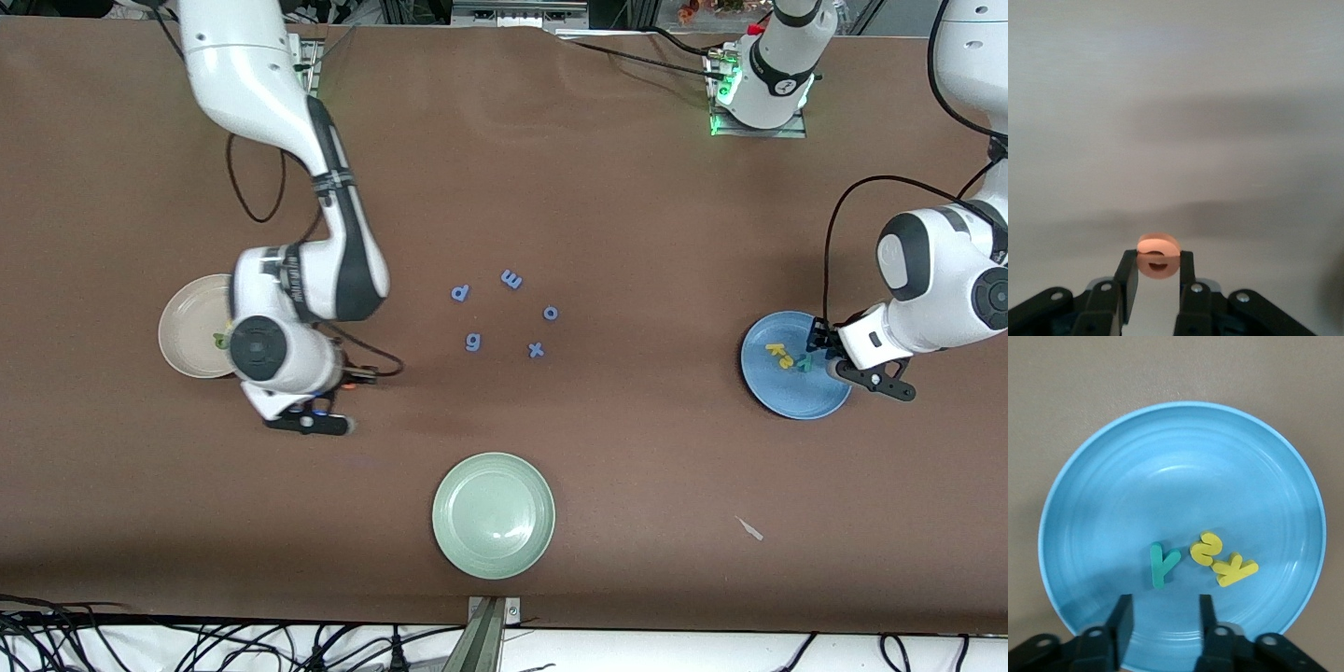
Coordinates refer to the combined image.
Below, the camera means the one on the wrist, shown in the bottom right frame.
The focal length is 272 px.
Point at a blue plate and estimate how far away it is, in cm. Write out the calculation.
Location: (1166, 461)
Edge pixels: (1045, 589), (1314, 478)
Apparent size = sqrt((1314 - 1045)**2 + (589 - 478)**2) = 291 px
Actual size ~ 19.3 cm
Depth = focal length * actual size / apparent size = 272 * 19.3 / 291 = 18.0 cm
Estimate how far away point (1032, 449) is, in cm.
18.4
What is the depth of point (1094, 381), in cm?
18.1
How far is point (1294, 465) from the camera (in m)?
0.19
